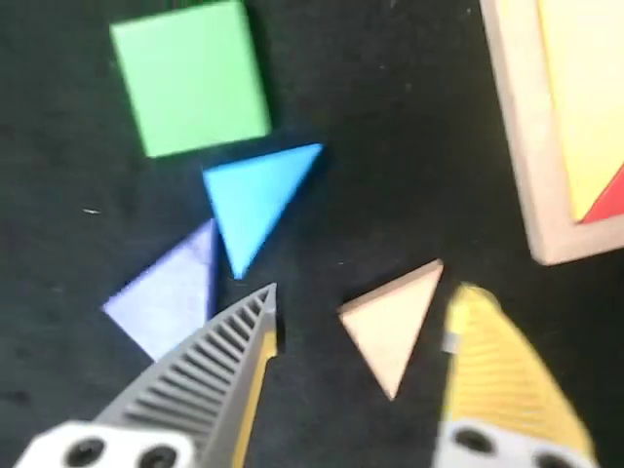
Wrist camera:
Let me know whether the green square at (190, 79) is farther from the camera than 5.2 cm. Yep.
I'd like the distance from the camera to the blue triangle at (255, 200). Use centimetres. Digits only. 12.4
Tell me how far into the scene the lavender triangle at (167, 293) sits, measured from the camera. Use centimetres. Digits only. 13.4
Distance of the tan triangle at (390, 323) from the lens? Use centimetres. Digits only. 13.8
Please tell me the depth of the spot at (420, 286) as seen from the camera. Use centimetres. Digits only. 13.4
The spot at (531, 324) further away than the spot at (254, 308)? Yep.
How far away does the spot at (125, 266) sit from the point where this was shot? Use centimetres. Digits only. 14.2
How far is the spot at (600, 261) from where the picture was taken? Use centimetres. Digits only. 13.4
